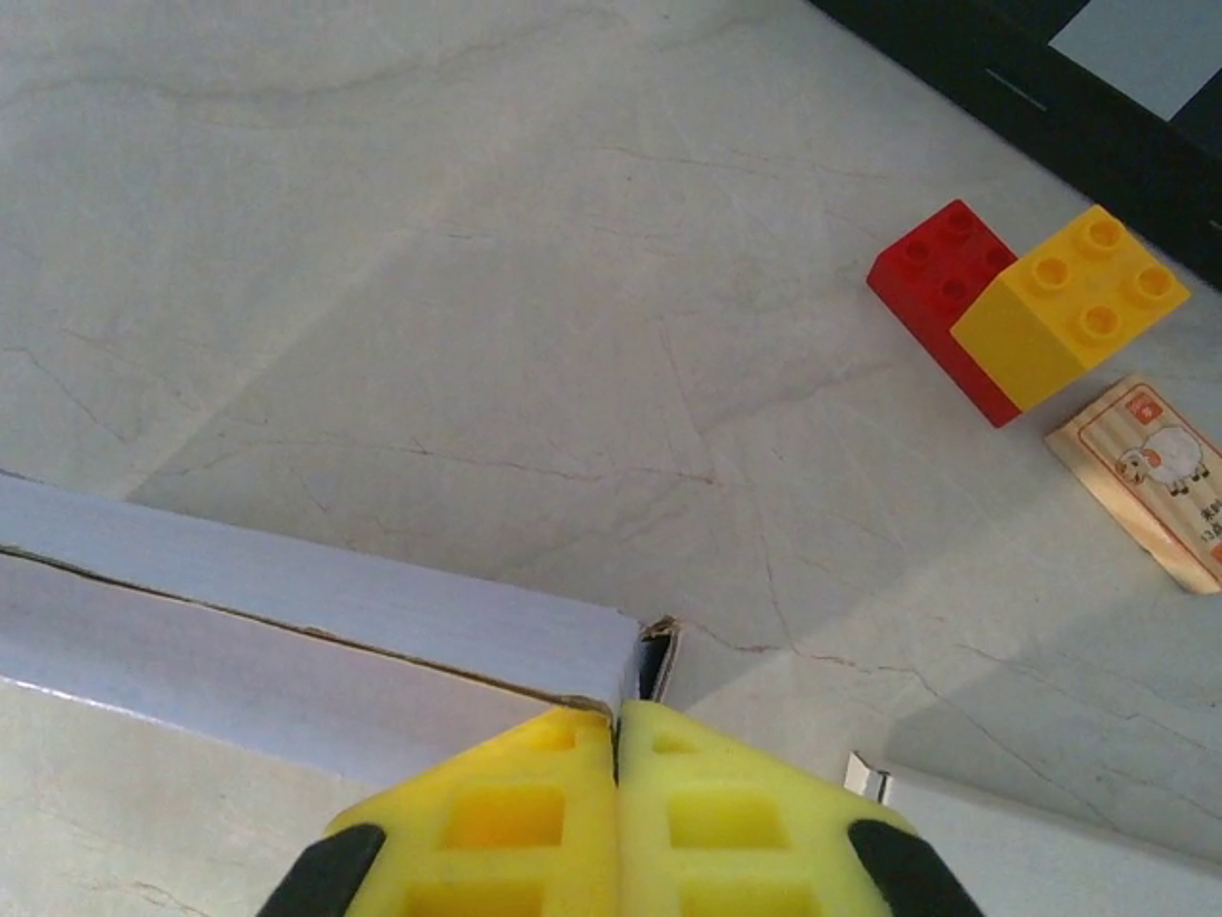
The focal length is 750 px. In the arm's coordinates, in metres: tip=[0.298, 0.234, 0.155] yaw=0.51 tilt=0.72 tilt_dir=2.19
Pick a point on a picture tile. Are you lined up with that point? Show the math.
Picture tile: pixel (1146, 478)
Going straight down, the gripper lands at: (656, 692)
Error right in the image: about 0.141 m
Error up in the image: about 0.058 m
Image right, in the arm's axes = (cos(yaw), sin(yaw)) = (cos(0.51), sin(0.51)) = (0.873, 0.488)
Image up, in the arm's axes = (-sin(yaw), cos(yaw)) = (-0.488, 0.873)
Move = error right * image right + error up * image up = 0.141 * (0.873, 0.488) + 0.058 * (-0.488, 0.873) = (0.095, 0.119) m
Goal = tip + move = (0.298, 0.234) + (0.095, 0.119) = (0.393, 0.353) m
Distance to move = sqrt(0.095^2 + 0.119^2) = 0.152 m
Lined up (within 0.02 m)? 0.152 >= 0.02, so no
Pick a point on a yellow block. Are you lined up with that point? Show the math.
Yellow block: pixel (1070, 306)
Going straight down, the gripper lands at: (656, 692)
Error right in the image: about 0.105 m
Error up in the image: about 0.092 m
Image right, in the arm's axes = (cos(yaw), sin(yaw)) = (cos(0.51), sin(0.51)) = (0.873, 0.488)
Image up, in the arm's axes = (-sin(yaw), cos(yaw)) = (-0.488, 0.873)
Move = error right * image right + error up * image up = 0.105 * (0.873, 0.488) + 0.092 * (-0.488, 0.873) = (0.047, 0.132) m
Goal = tip + move = (0.298, 0.234) + (0.047, 0.132) = (0.345, 0.366) m
Distance to move = sqrt(0.047^2 + 0.132^2) = 0.140 m
Lined up (within 0.02 m)? 0.140 >= 0.02, so no
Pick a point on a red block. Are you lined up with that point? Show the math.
Red block: pixel (936, 283)
Going straight down, the gripper lands at: (656, 692)
Error right in the image: about 0.088 m
Error up in the image: about 0.118 m
Image right, in the arm's axes = (cos(yaw), sin(yaw)) = (cos(0.51), sin(0.51)) = (0.873, 0.488)
Image up, in the arm's axes = (-sin(yaw), cos(yaw)) = (-0.488, 0.873)
Move = error right * image right + error up * image up = 0.088 * (0.873, 0.488) + 0.118 * (-0.488, 0.873) = (0.019, 0.146) m
Goal = tip + move = (0.298, 0.234) + (0.019, 0.146) = (0.317, 0.380) m
Distance to move = sqrt(0.019^2 + 0.146^2) = 0.147 m
Lined up (within 0.02 m)? 0.147 >= 0.02, so no
